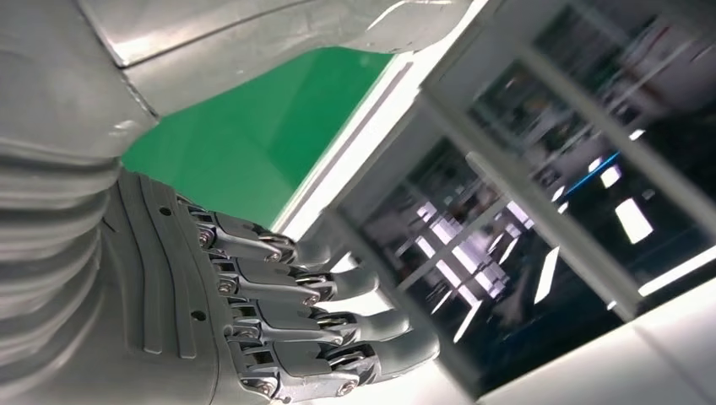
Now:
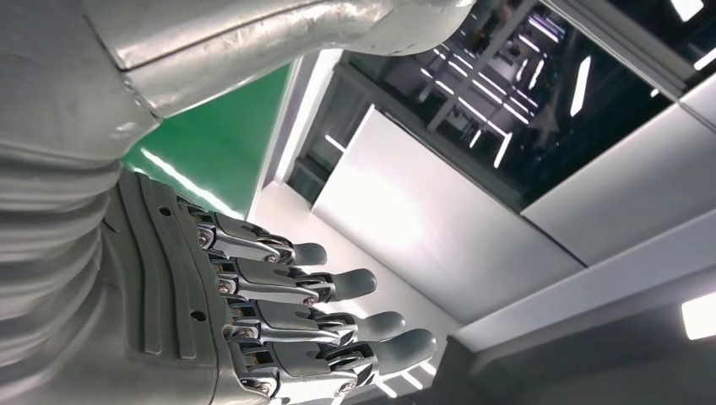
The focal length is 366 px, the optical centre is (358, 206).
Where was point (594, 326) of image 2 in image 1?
out of view
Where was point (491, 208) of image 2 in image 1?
[449, 389]
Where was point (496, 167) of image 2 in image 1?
[456, 340]
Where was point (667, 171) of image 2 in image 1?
[626, 391]
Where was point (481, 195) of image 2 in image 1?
[440, 371]
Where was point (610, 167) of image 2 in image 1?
[571, 372]
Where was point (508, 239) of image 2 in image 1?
out of view
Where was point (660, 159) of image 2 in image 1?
[619, 375]
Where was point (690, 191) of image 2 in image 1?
out of view
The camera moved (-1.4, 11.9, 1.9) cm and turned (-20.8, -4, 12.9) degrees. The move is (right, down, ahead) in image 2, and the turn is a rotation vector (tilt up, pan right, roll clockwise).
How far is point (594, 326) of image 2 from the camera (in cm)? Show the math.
Same point in image 1: out of view, so can't triangulate
Depth by eye ≈ 309.4 cm
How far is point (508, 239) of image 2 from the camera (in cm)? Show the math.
Same point in image 1: out of view, so can't triangulate
Depth by eye ≈ 317.1 cm
